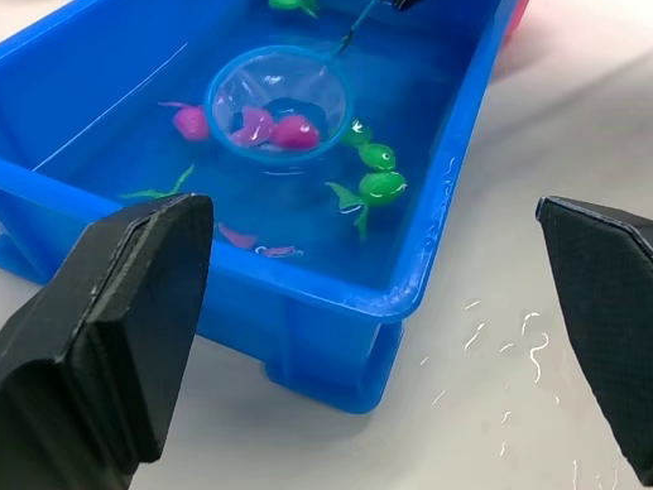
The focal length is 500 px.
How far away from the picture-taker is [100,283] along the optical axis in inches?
2.45

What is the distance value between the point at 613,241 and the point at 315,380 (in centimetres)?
15.0

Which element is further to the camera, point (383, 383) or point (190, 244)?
point (383, 383)

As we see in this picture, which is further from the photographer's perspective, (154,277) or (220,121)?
(220,121)

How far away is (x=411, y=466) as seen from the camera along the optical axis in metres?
0.195

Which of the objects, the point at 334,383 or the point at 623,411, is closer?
the point at 623,411

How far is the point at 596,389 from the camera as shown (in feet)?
0.256

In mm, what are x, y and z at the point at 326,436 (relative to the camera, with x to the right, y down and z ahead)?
(0, 76, 199)

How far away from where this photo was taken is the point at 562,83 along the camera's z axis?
38.6cm

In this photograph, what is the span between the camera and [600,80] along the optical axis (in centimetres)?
39.7

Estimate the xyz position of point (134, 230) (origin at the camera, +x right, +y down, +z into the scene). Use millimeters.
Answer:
(-27, -2, 72)

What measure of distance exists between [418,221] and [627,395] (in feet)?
0.331

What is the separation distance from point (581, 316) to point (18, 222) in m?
0.197

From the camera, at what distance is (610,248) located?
0.073m

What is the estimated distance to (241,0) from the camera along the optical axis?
13.33 inches

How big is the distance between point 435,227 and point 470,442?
9.8 centimetres

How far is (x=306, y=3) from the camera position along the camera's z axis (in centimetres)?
35.7

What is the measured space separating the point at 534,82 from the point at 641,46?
0.152 m

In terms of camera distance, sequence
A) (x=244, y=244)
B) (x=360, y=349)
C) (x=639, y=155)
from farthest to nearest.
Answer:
(x=639, y=155) → (x=244, y=244) → (x=360, y=349)

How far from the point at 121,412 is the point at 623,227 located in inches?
2.92

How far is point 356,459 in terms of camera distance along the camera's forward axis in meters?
0.195

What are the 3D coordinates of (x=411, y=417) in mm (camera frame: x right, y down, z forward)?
(35, 72, 207)

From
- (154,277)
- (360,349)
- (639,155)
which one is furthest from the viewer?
(639,155)
